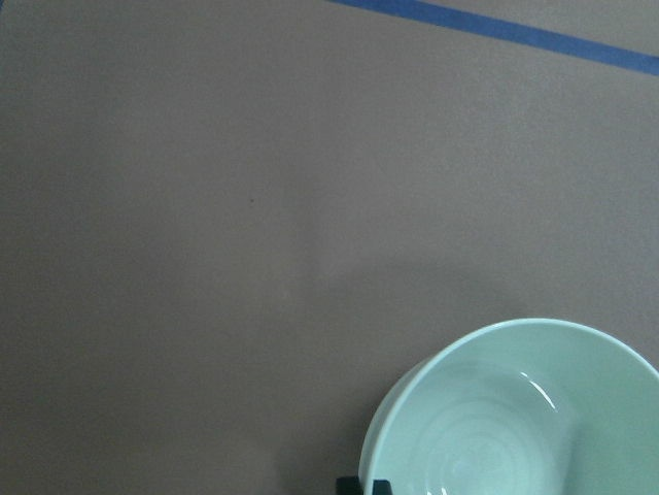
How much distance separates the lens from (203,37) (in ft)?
0.715

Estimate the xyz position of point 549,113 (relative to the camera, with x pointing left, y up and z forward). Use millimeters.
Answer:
(-107, 67, 234)

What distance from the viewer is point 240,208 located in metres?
0.210

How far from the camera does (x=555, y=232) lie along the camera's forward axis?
227 mm

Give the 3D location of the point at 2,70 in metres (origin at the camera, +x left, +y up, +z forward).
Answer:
(0.141, 0.077, 0.205)

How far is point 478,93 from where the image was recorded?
230 mm

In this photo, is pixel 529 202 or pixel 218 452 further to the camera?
pixel 529 202

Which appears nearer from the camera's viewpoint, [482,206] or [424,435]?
[424,435]

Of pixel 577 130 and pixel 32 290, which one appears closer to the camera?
pixel 32 290

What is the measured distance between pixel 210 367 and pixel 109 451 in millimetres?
50

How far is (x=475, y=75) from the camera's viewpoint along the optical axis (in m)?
0.231

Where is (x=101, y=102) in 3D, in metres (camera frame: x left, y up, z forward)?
(0.100, 0.064, 0.209)

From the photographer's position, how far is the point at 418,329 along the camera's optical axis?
0.211 m

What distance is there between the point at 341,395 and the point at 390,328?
1.40 inches

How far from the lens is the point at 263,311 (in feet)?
0.676

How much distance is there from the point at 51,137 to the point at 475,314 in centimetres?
20.0

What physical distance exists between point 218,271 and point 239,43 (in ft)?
0.344

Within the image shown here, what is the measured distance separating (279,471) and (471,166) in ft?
0.522

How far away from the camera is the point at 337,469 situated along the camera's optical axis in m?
0.200

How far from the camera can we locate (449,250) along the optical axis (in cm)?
21.8

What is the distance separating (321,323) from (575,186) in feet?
0.459
